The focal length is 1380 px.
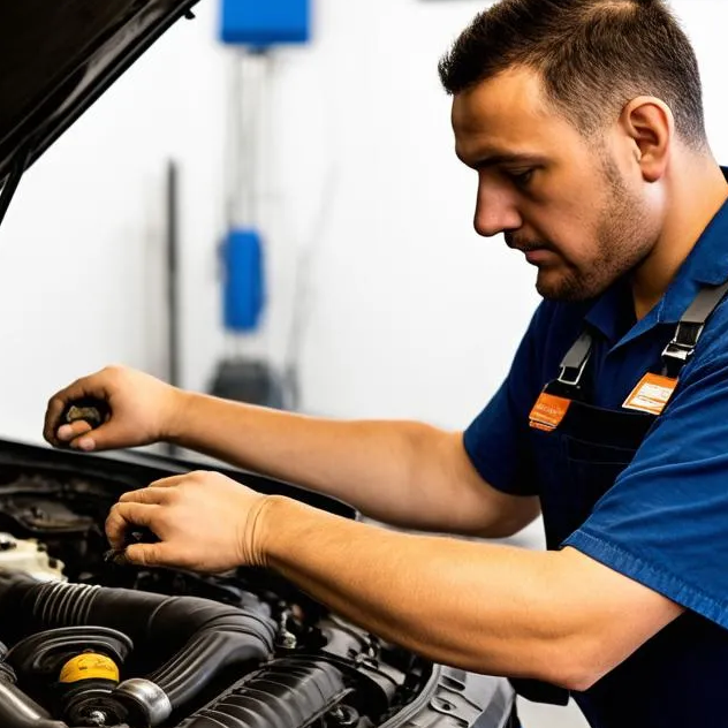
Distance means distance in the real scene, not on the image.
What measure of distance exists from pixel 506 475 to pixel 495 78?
2.12 ft

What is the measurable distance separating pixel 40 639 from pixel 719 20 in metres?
4.21

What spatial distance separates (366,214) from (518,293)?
743mm

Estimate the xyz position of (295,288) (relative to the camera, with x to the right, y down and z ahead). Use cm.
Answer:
(-30, -33, 602)

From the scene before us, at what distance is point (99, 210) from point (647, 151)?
458 cm

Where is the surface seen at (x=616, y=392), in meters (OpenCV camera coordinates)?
(0.29, 0.03, 1.60)

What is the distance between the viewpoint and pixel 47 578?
6.38ft

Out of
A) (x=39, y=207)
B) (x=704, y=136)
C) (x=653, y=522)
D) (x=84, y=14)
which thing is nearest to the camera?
(x=653, y=522)

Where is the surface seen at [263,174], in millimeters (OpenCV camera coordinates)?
(-440, -827, 6019)

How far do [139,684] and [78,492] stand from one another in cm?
85

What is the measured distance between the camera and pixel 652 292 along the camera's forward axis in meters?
1.59

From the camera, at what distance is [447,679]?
1.77 metres

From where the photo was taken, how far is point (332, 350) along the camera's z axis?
5976 millimetres

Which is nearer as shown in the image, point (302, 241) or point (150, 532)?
point (150, 532)

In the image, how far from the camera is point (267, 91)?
5976mm

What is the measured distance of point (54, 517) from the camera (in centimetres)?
226

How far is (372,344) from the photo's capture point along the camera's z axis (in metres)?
5.90

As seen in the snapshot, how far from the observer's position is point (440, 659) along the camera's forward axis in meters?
1.33

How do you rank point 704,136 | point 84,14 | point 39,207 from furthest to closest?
1. point 39,207
2. point 84,14
3. point 704,136

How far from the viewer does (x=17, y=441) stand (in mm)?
2523

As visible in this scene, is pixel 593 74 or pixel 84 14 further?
pixel 84 14

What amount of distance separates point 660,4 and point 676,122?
155 millimetres

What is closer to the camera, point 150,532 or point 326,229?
point 150,532
